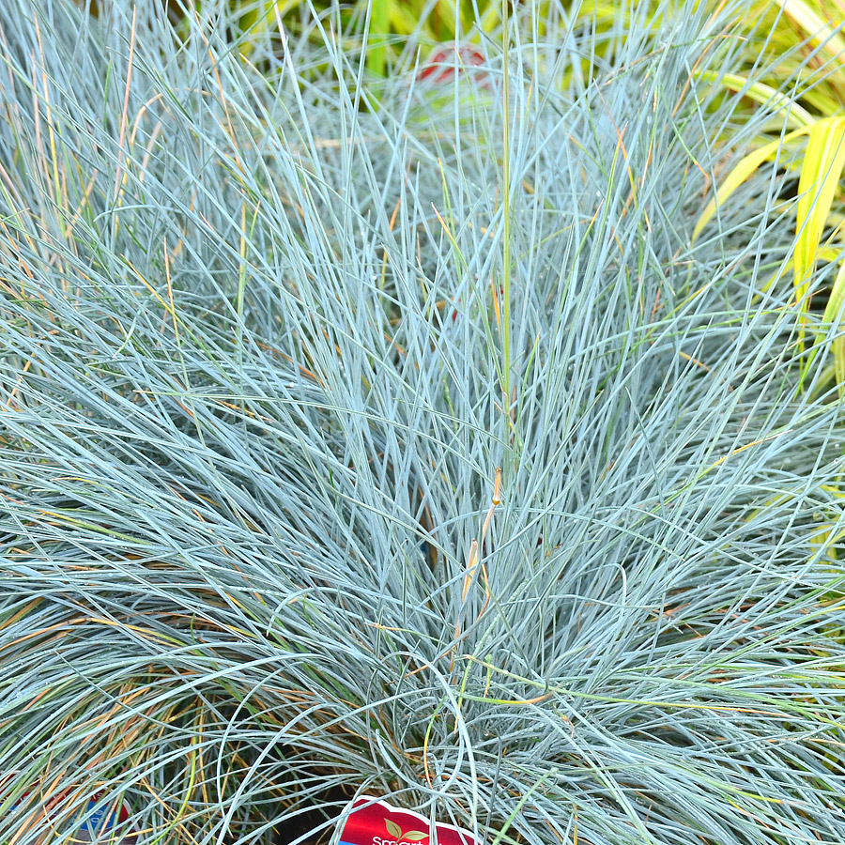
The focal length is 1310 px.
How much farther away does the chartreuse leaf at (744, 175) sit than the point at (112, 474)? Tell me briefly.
146 mm farther.
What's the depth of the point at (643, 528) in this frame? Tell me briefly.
Close to 751 mm.
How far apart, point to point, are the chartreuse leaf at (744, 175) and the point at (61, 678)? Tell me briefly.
Straight line: 535 mm.
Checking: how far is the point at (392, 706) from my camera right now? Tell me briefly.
700 mm.
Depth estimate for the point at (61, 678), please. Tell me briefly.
Estimated at 716 mm.
